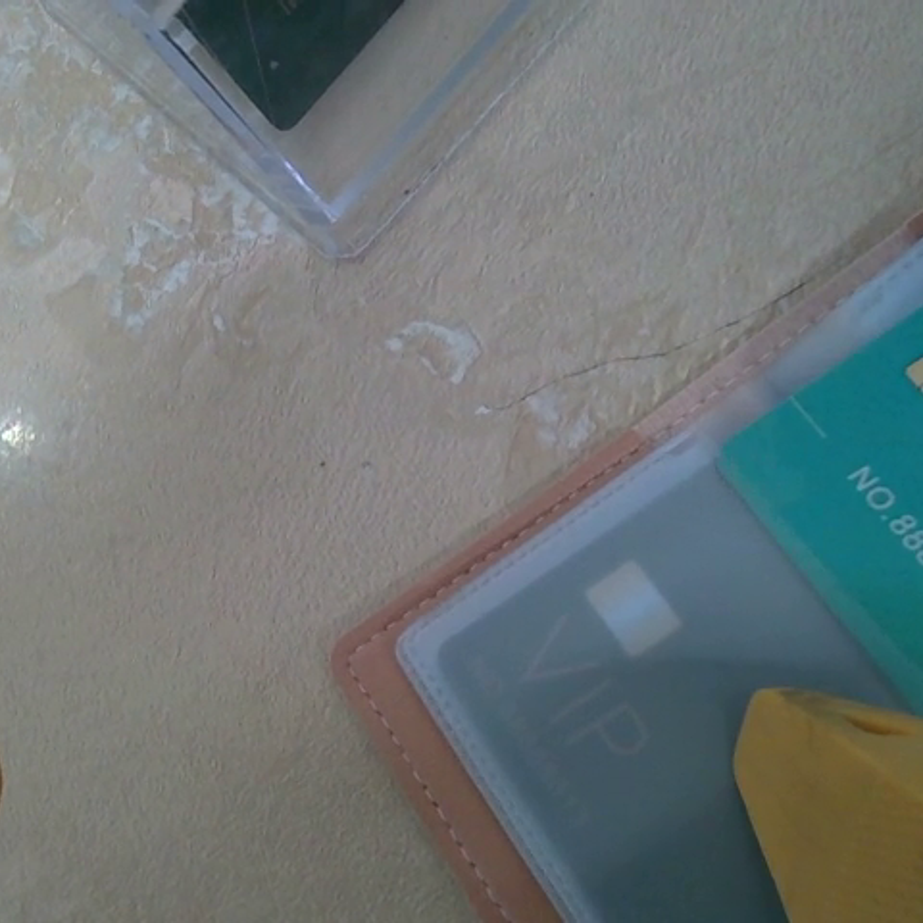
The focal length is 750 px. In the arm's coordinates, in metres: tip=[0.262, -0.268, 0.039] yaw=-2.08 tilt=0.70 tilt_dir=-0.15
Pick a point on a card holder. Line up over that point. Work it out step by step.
Card holder: pixel (400, 702)
Where the gripper would land: (402, 705)
Offset right in the image ≈ 0.000 m
Offset up in the image ≈ 0.001 m
Image right, in the arm's axes = (cos(yaw), sin(yaw)) = (cos(-2.08), sin(-2.08)) = (-0.487, -0.873)
Image up, in the arm's axes = (-sin(yaw), cos(yaw)) = (0.873, -0.487)
Move = offset right * image right + offset up * image up = 0.000 * (-0.487, -0.873) + 0.001 * (0.873, -0.487) = (0.001, 0.000) m
Target = tip + move = (0.262, -0.268) + (0.001, 0.000) = (0.263, -0.268) m
Distance to move = sqrt(0.001^2 + 0.000^2) = 0.001 m
Already lined up (within 0.02 m)? 0.001 < 0.02, so yes
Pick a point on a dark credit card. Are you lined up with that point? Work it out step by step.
Dark credit card: pixel (612, 695)
Where the gripper would land: (402, 705)
Offset right in the image ≈ 0.030 m
Offset up in the image ≈ 0.003 m
Image right, in the arm's axes = (cos(yaw), sin(yaw)) = (cos(-2.08), sin(-2.08)) = (-0.487, -0.873)
Image up, in the arm's axes = (-sin(yaw), cos(yaw)) = (0.873, -0.487)
Move = offset right * image right + offset up * image up = 0.030 * (-0.487, -0.873) + 0.003 * (0.873, -0.487) = (-0.012, -0.028) m
Target = tip + move = (0.262, -0.268) + (-0.012, -0.028) = (0.250, -0.296) m
Distance to move = sqrt((-0.012)^2 + (-0.028)^2) = 0.030 m
Lined up (within 0.02 m)? 0.030 >= 0.02, so no
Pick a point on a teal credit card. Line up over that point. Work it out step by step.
Teal credit card: pixel (881, 500)
Where the gripper would land: (402, 705)
Offset right in the image ≈ 0.064 m
Offset up in the image ≈ 0.028 m
Image right, in the arm's axes = (cos(yaw), sin(yaw)) = (cos(-2.08), sin(-2.08)) = (-0.487, -0.873)
Image up, in the arm's axes = (-sin(yaw), cos(yaw)) = (0.873, -0.487)
Move = offset right * image right + offset up * image up = 0.064 * (-0.487, -0.873) + 0.028 * (0.873, -0.487) = (-0.007, -0.070) m
Target = tip + move = (0.262, -0.268) + (-0.007, -0.070) = (0.255, -0.338) m
Distance to move = sqrt((-0.007)^2 + (-0.070)^2) = 0.070 m
Already lined up (within 0.02 m)? 0.070 >= 0.02, so no
